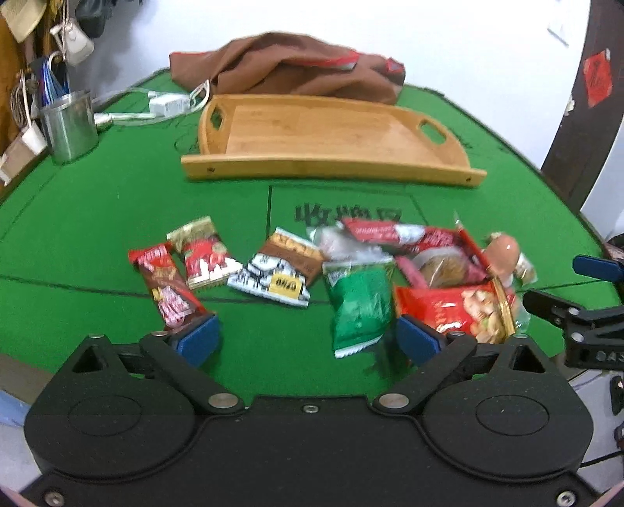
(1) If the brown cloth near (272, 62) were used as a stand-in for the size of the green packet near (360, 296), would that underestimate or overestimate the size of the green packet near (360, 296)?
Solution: overestimate
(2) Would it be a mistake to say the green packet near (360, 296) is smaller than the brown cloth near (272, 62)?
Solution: no
